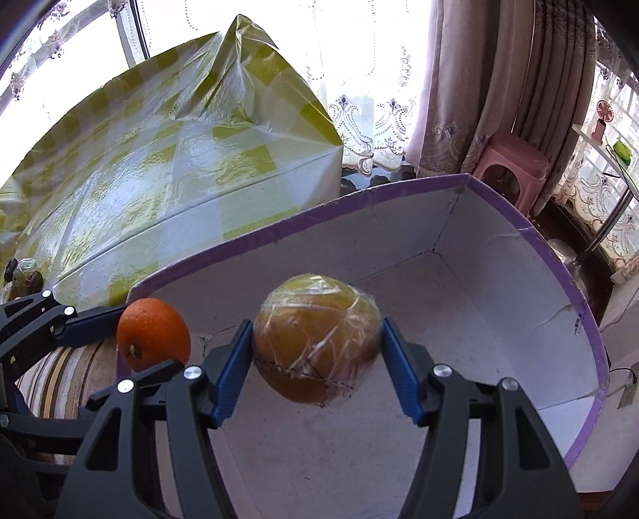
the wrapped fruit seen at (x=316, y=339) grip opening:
2.1 in
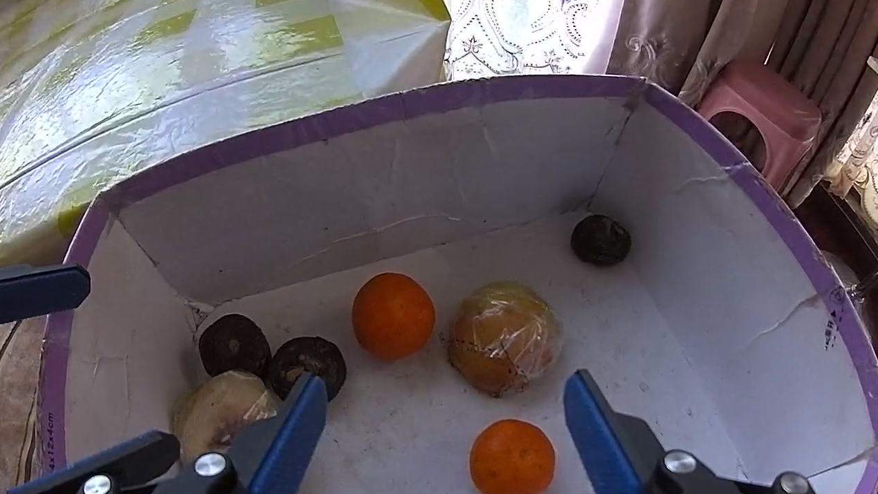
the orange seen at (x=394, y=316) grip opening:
1.8 in
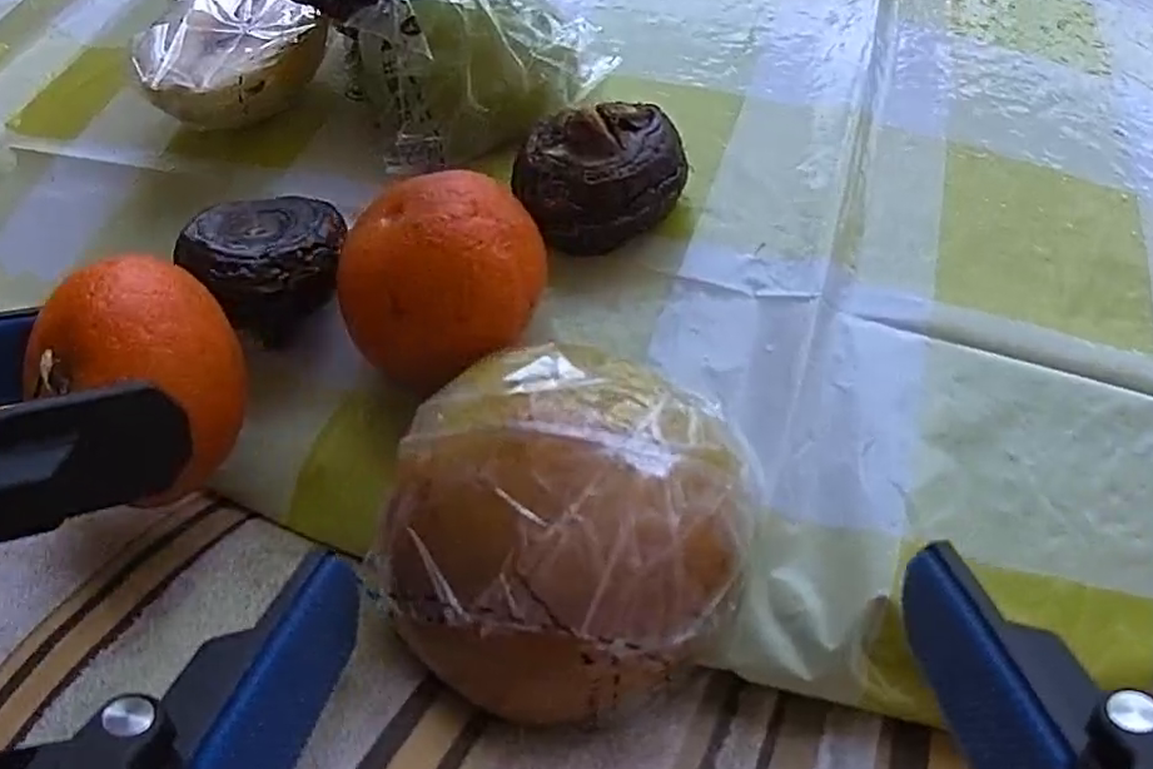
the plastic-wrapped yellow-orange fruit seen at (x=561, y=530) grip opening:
2.1 in
